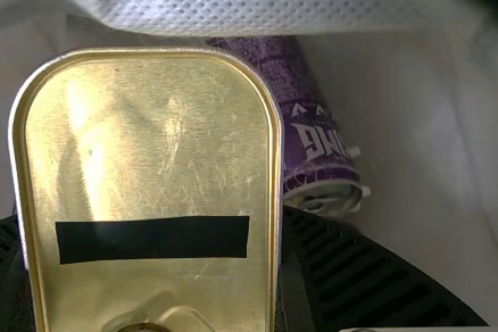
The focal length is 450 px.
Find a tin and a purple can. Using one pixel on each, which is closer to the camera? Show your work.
Tin: pixel (144, 149), depth ≈ 9.0 cm
Purple can: pixel (322, 185), depth ≈ 21.7 cm
Depths: 9.0 < 21.7
Closer to the camera: tin
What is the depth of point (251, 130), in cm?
9.0
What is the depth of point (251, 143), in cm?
9.1
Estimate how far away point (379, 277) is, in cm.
8.4
